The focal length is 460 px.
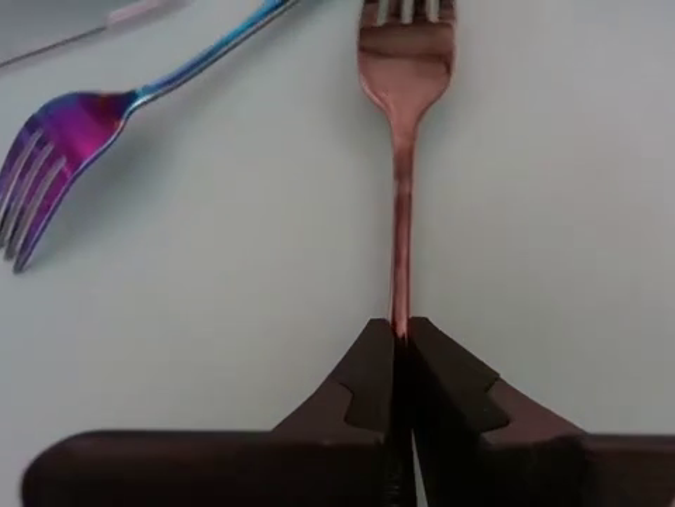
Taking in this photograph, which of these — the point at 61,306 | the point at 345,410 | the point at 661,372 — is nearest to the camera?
the point at 345,410

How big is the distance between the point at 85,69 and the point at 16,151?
0.124ft

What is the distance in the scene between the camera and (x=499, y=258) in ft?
0.379

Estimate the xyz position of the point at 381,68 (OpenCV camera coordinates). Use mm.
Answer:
(11, -47, 115)

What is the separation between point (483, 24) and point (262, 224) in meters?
0.088

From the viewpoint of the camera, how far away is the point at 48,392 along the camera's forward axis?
0.119m

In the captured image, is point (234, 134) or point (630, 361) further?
point (234, 134)

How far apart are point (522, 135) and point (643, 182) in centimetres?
3.3

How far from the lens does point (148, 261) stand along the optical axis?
0.125 meters

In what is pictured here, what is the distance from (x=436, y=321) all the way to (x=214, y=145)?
0.261 feet

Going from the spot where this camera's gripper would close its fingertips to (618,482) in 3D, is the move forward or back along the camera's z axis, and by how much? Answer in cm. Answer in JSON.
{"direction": "back", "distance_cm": 7.4}

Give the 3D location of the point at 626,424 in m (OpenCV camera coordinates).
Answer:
(0.067, 0.040, 0.102)

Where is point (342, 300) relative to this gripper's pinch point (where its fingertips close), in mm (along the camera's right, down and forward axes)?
(-13, -8, 8)

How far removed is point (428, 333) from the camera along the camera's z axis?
96 mm

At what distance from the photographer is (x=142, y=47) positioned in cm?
14.5

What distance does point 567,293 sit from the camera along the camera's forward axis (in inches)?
4.38

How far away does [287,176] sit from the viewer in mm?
128

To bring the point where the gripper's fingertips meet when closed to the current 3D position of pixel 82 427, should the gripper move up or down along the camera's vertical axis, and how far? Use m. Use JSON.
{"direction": "down", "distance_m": 0.024}

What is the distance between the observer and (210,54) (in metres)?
0.138

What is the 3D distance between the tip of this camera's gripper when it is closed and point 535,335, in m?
0.035

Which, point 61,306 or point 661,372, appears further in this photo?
point 61,306

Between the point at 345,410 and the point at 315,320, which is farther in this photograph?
the point at 315,320

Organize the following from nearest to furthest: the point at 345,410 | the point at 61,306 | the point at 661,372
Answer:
the point at 345,410, the point at 661,372, the point at 61,306

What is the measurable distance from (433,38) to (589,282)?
0.073 m

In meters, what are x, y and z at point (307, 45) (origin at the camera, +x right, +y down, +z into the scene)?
(-0.009, -0.063, 0.138)

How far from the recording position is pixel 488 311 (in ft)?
0.368
